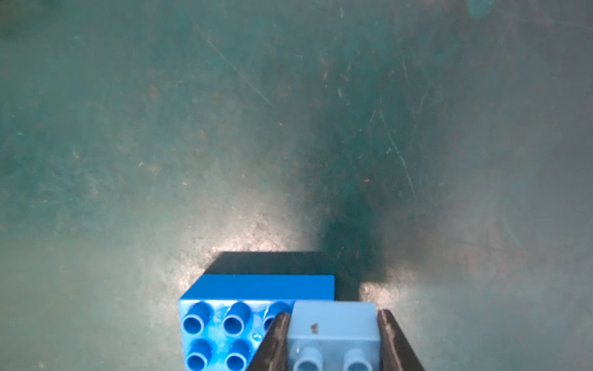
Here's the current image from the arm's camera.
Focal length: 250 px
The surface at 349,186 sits 11.5 centimetres from the camera.
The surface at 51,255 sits 13.7 centimetres from the camera.
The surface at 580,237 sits 10.6 centimetres from the camera.
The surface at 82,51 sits 12.0 centimetres from the camera.
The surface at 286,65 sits 11.0 centimetres from the camera.
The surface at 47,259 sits 13.8 centimetres from the camera.
